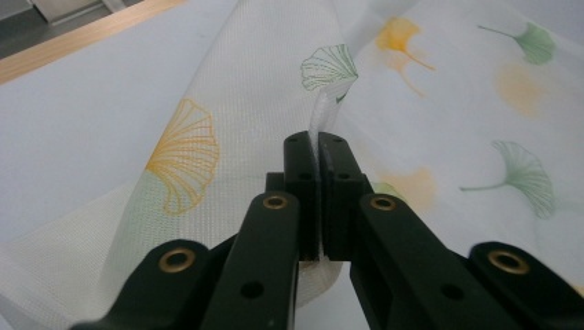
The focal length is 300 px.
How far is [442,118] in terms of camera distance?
21.7 centimetres

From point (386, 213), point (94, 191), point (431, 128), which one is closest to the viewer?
point (386, 213)

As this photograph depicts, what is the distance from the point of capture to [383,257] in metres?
0.062

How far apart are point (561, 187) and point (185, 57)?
0.287m

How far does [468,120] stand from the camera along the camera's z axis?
0.216m

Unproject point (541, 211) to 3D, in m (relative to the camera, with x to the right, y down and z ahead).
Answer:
(0.153, 0.028, 0.181)

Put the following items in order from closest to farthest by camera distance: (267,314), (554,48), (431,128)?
(267,314) < (431,128) < (554,48)

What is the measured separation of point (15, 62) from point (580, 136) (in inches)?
17.22

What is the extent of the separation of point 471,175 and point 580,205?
0.210 ft

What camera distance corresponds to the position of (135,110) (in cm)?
22.2

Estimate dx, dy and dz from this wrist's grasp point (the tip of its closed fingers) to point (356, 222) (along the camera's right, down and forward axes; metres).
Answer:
(0.012, 0.020, -0.027)

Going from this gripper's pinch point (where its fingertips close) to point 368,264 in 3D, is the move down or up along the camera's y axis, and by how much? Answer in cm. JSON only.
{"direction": "down", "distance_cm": 2.9}

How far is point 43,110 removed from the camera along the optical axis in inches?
8.71

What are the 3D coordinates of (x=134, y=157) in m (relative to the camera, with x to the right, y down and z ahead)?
(-0.107, -0.005, 0.201)

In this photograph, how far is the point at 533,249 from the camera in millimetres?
171

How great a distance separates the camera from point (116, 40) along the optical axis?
0.261 metres

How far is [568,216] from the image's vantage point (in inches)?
7.07

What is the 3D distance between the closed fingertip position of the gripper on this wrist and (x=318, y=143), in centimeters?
0.7

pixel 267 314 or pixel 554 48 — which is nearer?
pixel 267 314

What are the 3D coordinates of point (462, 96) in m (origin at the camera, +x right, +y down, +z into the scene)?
(0.130, -0.052, 0.227)

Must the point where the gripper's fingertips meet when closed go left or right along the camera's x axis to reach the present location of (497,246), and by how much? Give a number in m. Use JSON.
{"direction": "right", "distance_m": 0.040}

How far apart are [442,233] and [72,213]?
224mm

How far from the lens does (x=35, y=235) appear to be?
6.88 inches

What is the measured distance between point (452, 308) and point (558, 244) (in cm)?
18.1

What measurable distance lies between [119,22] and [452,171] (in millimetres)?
311

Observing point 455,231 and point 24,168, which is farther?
point 24,168
